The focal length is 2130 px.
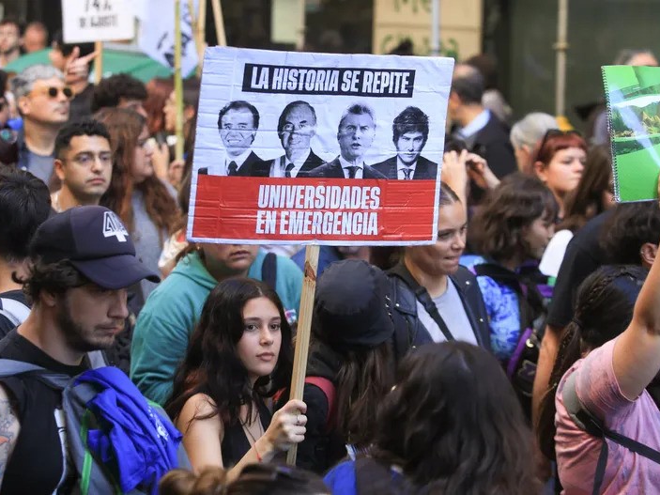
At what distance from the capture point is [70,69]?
16.4 metres

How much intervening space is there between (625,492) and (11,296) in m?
2.12

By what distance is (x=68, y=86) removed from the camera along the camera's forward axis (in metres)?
13.9

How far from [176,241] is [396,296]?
2.40m

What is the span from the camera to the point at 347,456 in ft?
21.3

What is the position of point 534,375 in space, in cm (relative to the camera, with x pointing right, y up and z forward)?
(92, -57, 956)

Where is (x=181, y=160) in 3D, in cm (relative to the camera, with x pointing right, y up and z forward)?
(-95, 56, 1367)

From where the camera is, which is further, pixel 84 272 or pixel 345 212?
pixel 345 212

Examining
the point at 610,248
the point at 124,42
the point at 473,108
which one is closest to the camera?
the point at 610,248

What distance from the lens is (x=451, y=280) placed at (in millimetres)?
9180

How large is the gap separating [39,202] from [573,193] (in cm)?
457

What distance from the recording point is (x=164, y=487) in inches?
185

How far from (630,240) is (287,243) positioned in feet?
6.12

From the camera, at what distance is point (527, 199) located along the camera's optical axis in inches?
430

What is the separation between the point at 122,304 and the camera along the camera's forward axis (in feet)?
19.0

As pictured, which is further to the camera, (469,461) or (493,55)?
(493,55)

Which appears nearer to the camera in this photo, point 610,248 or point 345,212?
point 345,212

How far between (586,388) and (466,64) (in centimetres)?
1170

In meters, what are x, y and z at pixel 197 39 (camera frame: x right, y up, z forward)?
(-0.98, 1.54, 15.77)

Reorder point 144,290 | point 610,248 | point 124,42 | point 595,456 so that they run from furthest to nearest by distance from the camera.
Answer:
point 124,42, point 144,290, point 610,248, point 595,456

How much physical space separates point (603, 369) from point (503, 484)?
4.46 feet

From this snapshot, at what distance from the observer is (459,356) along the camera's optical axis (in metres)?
5.05

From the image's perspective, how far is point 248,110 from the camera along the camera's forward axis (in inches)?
258
